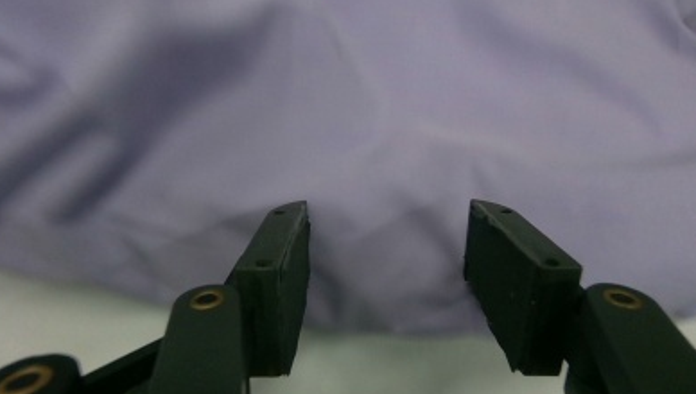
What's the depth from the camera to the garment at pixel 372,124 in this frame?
Close to 0.146 metres.
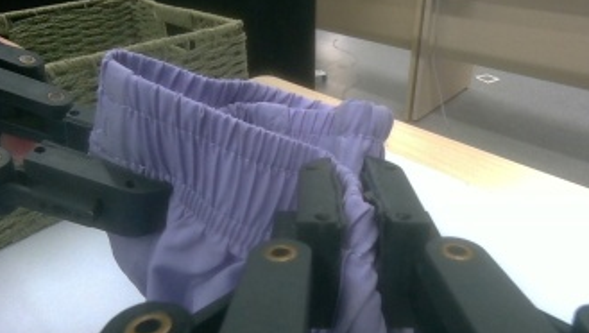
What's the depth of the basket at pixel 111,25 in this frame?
Close to 0.526 metres.
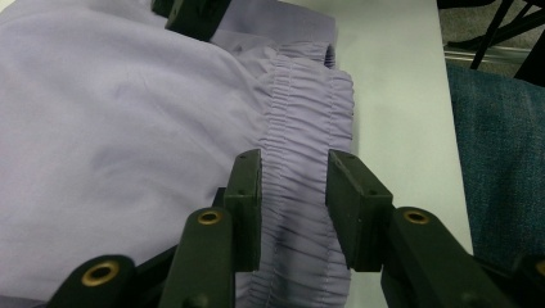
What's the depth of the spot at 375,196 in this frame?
Close to 0.074 metres.
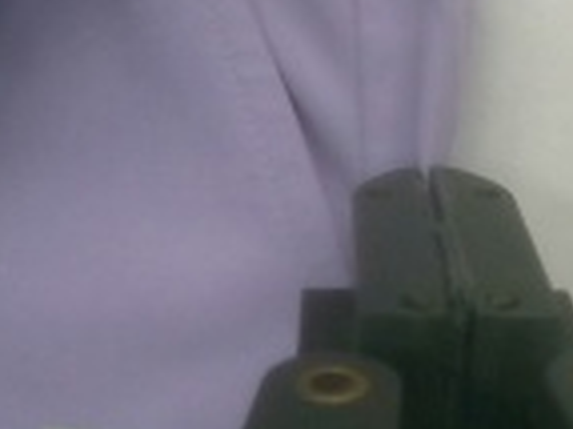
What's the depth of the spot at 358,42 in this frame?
Close to 0.126 metres.
